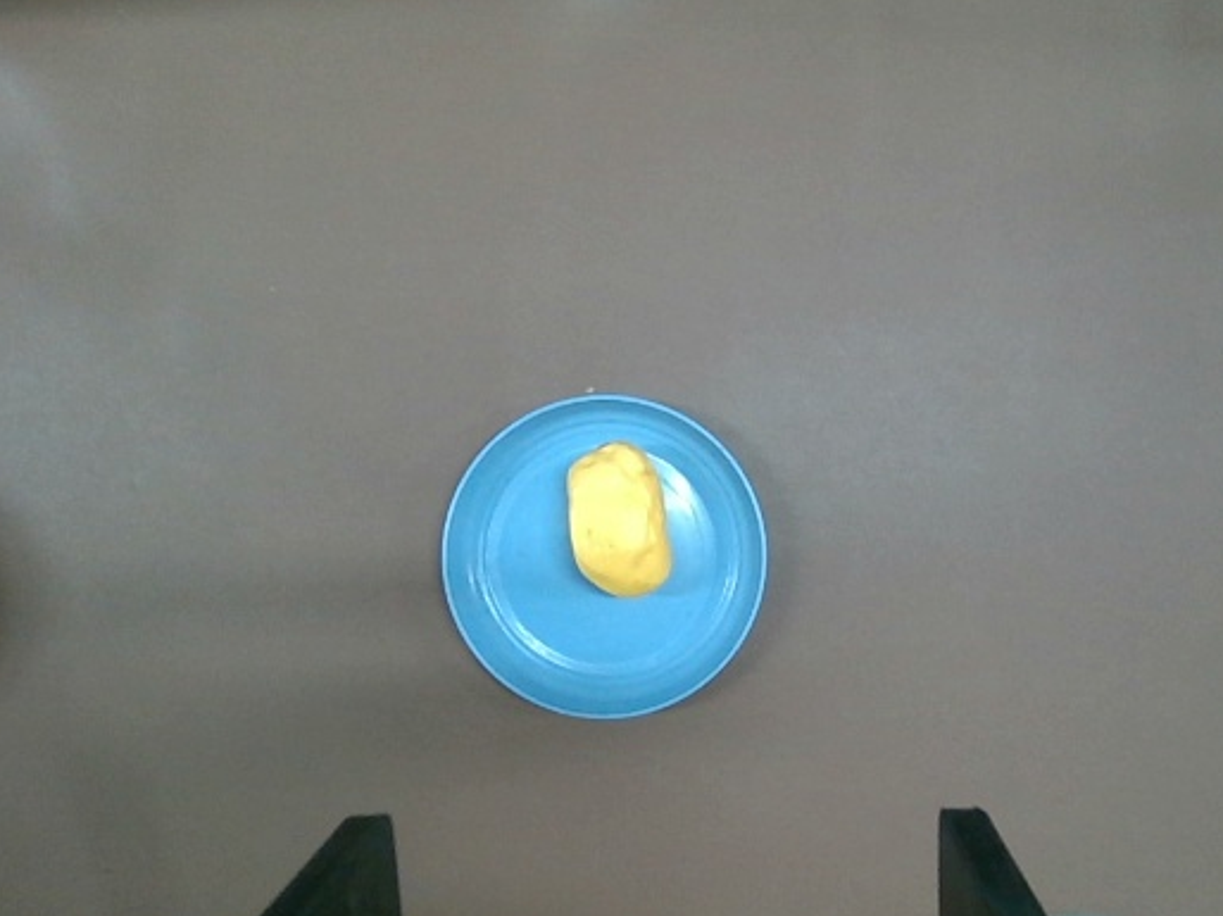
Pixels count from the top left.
Question: Would the potato make it through a 10 cm-wide passage?
Answer: yes

Question: Planning a pinch grasp on the plate: how wide is it? Reply in plain English.
Answer: The physical width of the plate comes out to 19.9 cm.

Question: What's the distance between the plate @ (505, 610) and the potato @ (615, 519)? Reply in plain English.
Answer: The Euclidean distance from the plate to the potato measures 9.8 cm.

Question: Longest visible extent of the potato? Reply in plain English.
Answer: The actual length of the potato is close to 8.9 cm.

